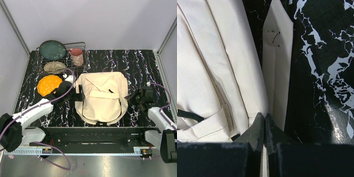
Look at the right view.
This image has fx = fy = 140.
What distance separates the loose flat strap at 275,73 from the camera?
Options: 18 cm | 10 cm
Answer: 18 cm
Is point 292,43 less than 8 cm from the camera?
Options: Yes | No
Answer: No
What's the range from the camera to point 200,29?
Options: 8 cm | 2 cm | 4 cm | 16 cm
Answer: 16 cm
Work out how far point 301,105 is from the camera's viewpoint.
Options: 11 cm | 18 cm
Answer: 18 cm
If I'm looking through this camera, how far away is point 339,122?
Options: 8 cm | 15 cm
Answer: 15 cm
